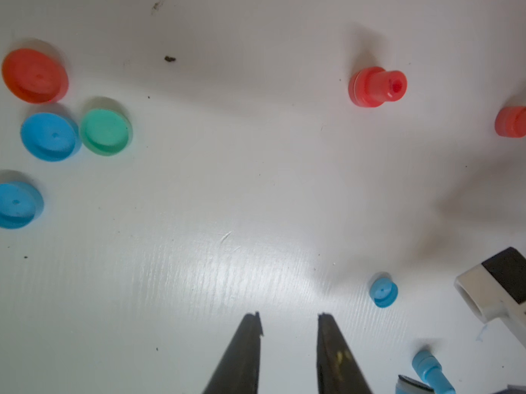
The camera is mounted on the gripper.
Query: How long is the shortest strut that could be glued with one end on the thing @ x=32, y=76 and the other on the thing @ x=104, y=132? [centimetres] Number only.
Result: 1.3
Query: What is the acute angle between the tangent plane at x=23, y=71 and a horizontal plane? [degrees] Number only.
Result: 17
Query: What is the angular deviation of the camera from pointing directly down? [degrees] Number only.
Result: 20
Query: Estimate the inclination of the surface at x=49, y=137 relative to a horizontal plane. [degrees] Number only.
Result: 11
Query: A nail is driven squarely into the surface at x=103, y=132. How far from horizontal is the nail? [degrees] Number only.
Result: 83
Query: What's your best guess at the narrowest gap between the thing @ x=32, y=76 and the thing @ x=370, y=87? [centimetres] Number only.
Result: 17.5
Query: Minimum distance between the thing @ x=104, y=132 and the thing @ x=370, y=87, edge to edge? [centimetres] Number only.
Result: 14.8
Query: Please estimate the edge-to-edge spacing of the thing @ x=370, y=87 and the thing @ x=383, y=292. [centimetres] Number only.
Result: 15.1
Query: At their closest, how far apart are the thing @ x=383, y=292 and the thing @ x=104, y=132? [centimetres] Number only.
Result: 22.7
